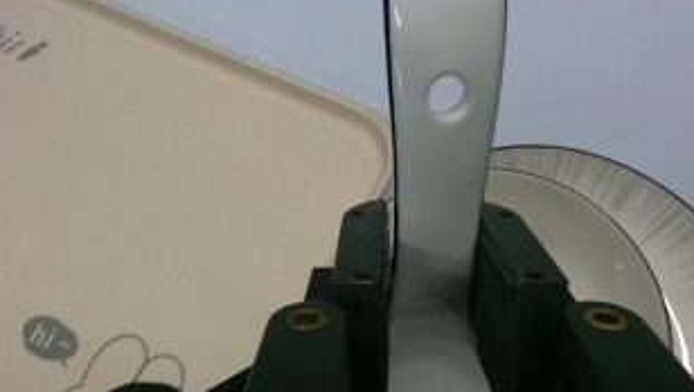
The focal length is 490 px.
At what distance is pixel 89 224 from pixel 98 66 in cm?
10.8

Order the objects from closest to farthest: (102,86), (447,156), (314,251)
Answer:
(447,156) → (314,251) → (102,86)

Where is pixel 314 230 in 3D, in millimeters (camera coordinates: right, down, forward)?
(-16, 18, 257)

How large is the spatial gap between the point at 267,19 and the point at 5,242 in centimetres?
19.8

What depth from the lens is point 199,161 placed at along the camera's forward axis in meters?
0.28

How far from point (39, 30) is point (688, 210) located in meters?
0.40

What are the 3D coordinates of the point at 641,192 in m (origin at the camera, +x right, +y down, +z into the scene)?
(0.140, -0.002, 0.222)

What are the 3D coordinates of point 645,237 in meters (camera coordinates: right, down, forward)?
(0.141, 0.020, 0.220)

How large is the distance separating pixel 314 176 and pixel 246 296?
0.07m

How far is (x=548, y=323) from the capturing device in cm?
7.1

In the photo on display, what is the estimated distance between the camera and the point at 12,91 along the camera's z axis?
0.32 metres

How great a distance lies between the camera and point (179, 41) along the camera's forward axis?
31.5 centimetres

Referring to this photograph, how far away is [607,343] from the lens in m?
0.06

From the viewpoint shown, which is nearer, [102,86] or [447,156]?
[447,156]

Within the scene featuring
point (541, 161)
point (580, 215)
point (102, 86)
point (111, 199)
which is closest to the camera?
point (580, 215)

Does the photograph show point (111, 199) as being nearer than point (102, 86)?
Yes

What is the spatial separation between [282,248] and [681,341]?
7.56 inches

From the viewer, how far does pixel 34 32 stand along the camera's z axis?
0.34 meters

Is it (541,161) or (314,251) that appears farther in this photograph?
(314,251)

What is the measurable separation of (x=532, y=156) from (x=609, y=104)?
8.0cm

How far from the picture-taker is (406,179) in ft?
0.28

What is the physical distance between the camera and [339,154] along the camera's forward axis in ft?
0.90

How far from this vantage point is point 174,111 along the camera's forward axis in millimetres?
299
